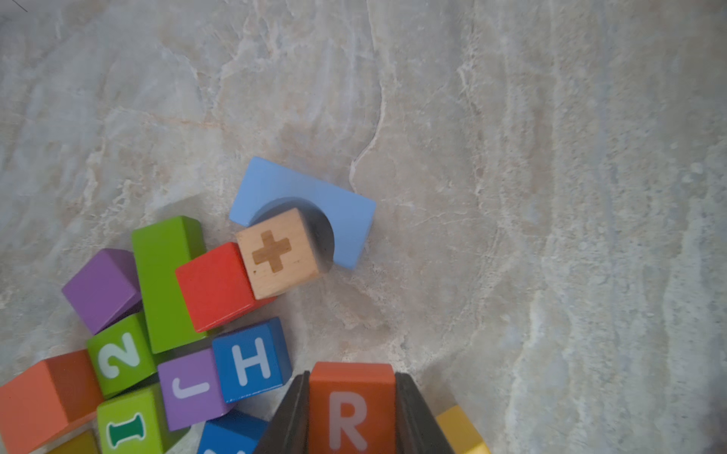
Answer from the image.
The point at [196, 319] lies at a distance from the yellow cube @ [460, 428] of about 12.6 centimetres.
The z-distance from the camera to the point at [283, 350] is 12.9 centimetres.
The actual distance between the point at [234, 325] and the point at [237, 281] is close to 4.0 centimetres.
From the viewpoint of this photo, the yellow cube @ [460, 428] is 11.4 centimetres away.
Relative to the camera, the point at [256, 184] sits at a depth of 11.6 centimetres.
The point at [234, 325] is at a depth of 13.9 centimetres.
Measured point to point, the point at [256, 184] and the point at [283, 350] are 7.7 centimetres apart.
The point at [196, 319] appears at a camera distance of 11.2 centimetres.
